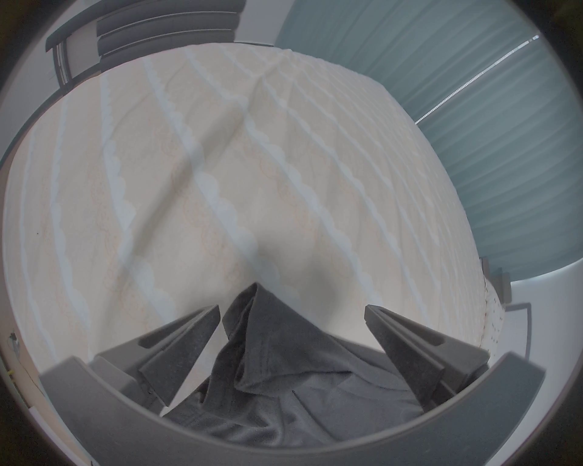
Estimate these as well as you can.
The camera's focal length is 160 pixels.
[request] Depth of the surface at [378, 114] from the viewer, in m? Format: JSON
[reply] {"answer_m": 0.339}
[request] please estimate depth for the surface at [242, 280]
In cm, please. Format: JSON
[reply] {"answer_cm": 11.0}
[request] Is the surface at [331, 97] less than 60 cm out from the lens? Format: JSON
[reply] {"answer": true}
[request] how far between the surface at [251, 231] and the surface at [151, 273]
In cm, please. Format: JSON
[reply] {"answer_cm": 8.1}
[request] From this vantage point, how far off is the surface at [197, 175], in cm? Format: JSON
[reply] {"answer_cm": 11.5}
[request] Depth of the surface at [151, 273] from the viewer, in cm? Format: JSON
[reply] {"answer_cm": 8.6}
